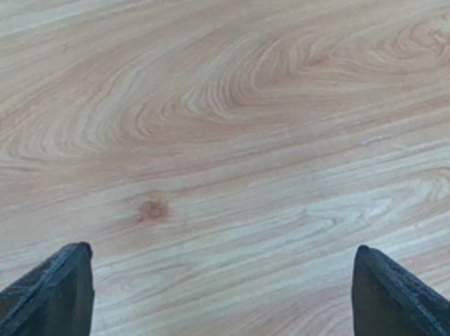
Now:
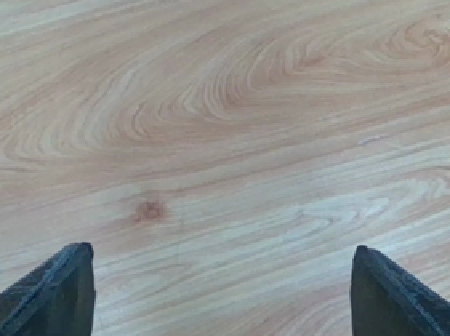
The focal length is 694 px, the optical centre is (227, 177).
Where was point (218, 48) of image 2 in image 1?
[222, 48]
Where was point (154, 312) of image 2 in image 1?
[157, 312]
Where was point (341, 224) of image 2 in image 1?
[345, 225]
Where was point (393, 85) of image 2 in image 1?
[397, 85]
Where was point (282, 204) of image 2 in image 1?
[285, 204]
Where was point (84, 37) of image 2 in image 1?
[87, 36]
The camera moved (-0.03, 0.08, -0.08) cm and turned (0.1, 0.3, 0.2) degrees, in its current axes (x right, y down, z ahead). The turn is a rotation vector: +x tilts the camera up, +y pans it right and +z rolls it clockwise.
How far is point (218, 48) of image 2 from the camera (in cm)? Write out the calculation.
In image 1: (222, 48)
Lens distortion: small
Without the rotation = (222, 48) rotated by (-0.1, -0.3, -0.2) degrees = (218, 49)
Parallax in y = 49 − 48 = 1 px, too small to triangulate
Estimated depth ≈ 39.9 cm
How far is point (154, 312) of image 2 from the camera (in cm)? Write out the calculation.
In image 1: (157, 312)
Lens distortion: small
Without the rotation = (157, 312) rotated by (-0.1, -0.3, -0.2) degrees = (154, 314)
Parallax in y = 314 − 312 = 2 px, too small to triangulate
Estimated depth ≈ 37.0 cm
